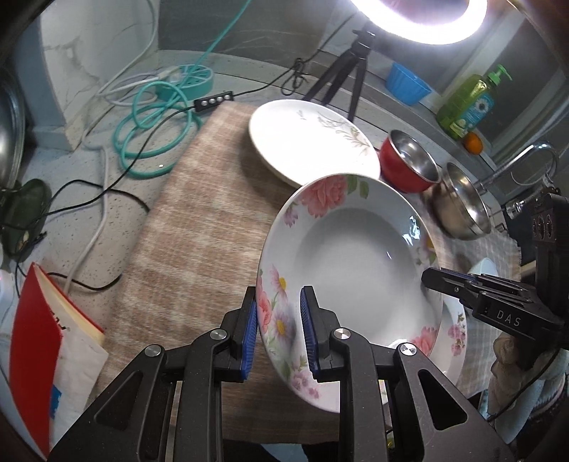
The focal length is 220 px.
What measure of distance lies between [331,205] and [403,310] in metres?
0.109

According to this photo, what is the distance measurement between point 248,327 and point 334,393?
7.9 centimetres

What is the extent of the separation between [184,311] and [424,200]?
38.9 centimetres

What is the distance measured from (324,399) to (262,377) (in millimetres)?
85

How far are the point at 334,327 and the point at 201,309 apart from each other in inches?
5.19

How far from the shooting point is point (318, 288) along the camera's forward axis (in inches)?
5.68

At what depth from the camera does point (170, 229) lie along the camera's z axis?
0.634 ft

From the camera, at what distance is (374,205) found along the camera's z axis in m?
0.167

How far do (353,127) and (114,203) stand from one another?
35.2 cm

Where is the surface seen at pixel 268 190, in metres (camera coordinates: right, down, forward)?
(-0.014, -0.051, 0.237)

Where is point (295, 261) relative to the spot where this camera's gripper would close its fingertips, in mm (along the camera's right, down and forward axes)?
(9, -19, 4)

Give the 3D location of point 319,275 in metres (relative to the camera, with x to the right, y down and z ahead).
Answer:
(0.026, 0.027, 0.147)

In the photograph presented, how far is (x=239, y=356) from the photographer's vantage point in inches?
2.75

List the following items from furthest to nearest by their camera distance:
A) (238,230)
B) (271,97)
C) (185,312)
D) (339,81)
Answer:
(271,97)
(339,81)
(238,230)
(185,312)

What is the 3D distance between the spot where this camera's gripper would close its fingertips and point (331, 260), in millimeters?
46

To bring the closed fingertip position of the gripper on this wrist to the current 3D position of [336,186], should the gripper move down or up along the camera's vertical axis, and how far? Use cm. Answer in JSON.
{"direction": "up", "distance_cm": 7.0}

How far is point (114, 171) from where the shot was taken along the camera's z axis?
0.225 metres

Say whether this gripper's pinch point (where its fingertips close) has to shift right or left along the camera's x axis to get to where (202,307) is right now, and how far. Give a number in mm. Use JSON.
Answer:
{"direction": "left", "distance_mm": 68}

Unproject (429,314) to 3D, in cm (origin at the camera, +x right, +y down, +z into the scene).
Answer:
(13.4, 7.0, 15.5)

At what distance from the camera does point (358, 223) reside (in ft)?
0.543

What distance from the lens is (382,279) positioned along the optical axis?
16.3 cm

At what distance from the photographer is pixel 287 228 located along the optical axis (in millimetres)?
128

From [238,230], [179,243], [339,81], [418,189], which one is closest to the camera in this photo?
[179,243]

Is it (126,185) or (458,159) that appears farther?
(458,159)

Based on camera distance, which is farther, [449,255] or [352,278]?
[449,255]

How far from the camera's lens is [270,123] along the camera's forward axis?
10.34 inches

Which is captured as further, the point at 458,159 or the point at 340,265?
the point at 458,159
